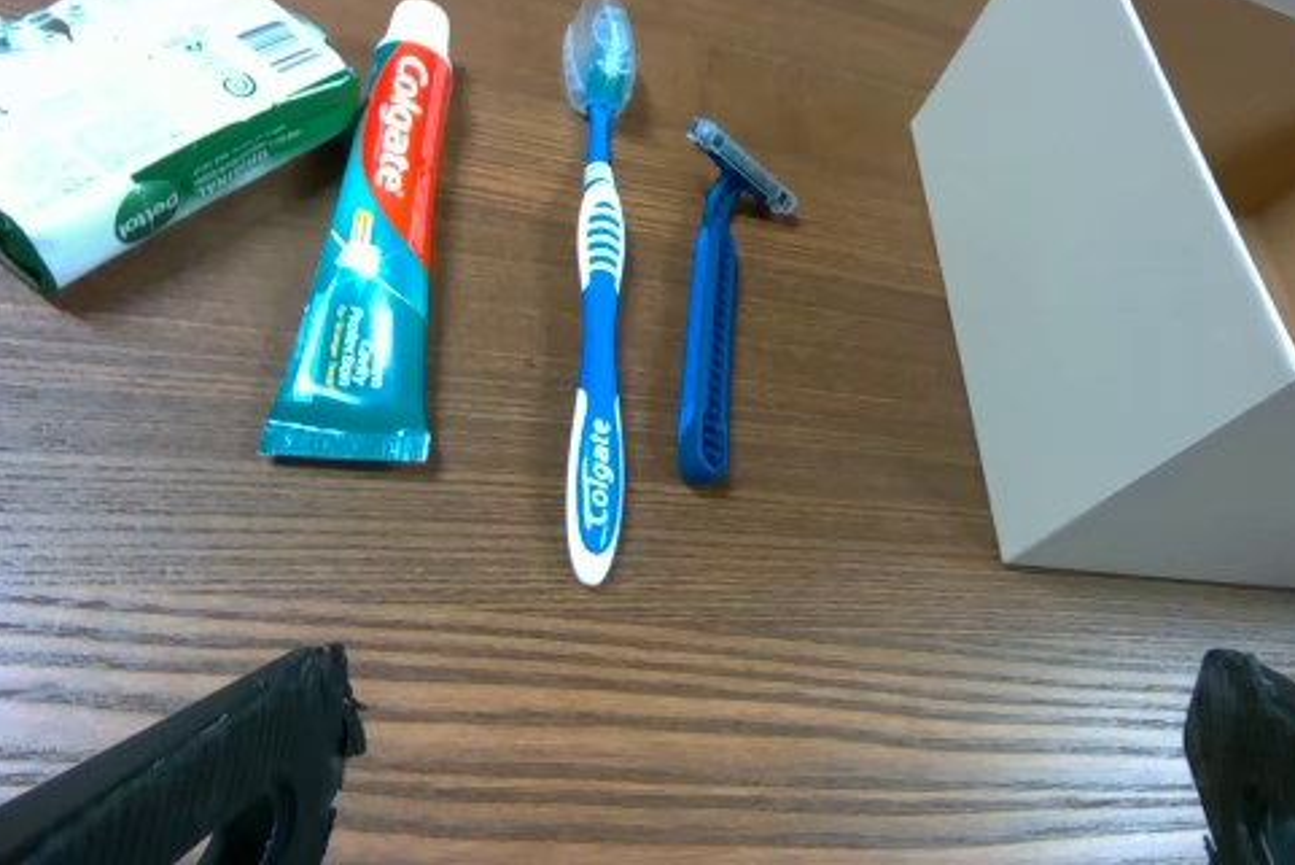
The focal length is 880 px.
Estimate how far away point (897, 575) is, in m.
0.235
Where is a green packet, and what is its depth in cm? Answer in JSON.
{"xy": [106, 109], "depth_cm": 18.9}
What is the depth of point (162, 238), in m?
0.207
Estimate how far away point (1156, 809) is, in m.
0.227
